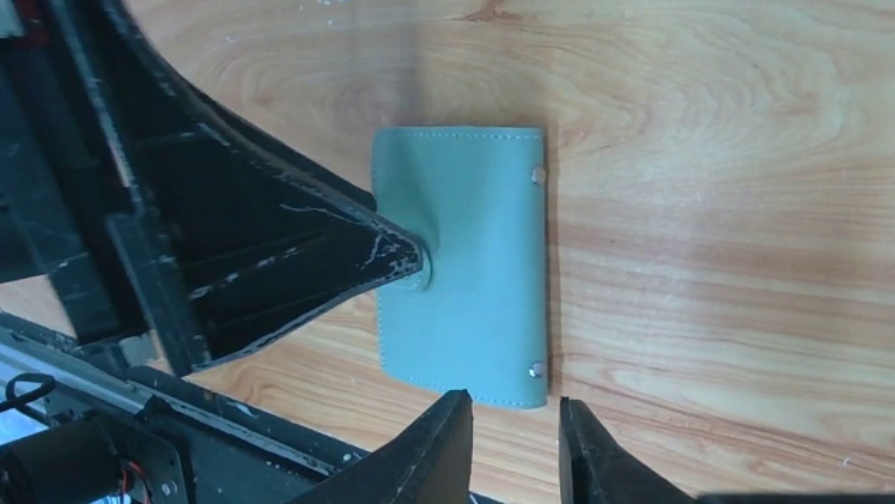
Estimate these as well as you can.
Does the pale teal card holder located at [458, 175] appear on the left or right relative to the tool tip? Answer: left
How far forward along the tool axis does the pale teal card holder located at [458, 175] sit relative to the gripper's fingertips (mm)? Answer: ~105 millimeters
